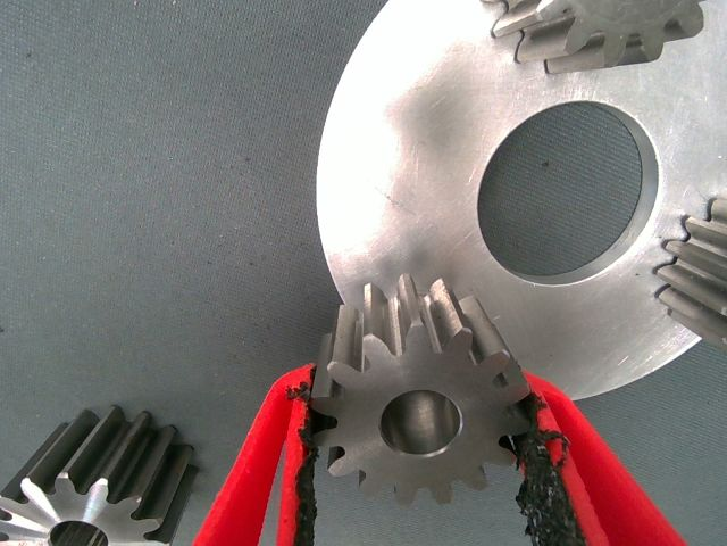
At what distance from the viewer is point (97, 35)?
10.9 cm

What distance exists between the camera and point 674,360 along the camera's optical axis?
0.509ft

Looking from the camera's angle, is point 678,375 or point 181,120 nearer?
point 181,120

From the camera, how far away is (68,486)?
0.398 feet

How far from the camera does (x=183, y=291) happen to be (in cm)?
13.4

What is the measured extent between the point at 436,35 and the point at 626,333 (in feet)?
0.35

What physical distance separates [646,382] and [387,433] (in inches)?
4.73

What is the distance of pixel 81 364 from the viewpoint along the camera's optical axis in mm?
141

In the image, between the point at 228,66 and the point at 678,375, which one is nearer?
the point at 228,66

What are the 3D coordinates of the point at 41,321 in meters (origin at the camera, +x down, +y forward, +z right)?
(0.013, 0.135, -0.102)

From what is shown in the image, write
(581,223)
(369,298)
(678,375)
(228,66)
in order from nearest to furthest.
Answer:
(369,298), (228,66), (581,223), (678,375)

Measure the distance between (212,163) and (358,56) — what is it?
4.8 cm

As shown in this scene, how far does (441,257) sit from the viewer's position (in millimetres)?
127

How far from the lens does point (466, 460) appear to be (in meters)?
0.09

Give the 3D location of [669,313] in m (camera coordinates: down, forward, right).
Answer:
(0.011, 0.138, 0.094)

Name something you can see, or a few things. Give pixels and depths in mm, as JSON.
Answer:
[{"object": "smaller gear", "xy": [418, 410], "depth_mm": 90}, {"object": "round silver plate", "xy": [431, 147], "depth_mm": 116}, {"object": "toothed gear", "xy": [97, 484], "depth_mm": 123}]

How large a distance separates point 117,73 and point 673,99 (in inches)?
5.68

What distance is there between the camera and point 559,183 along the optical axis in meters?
0.13
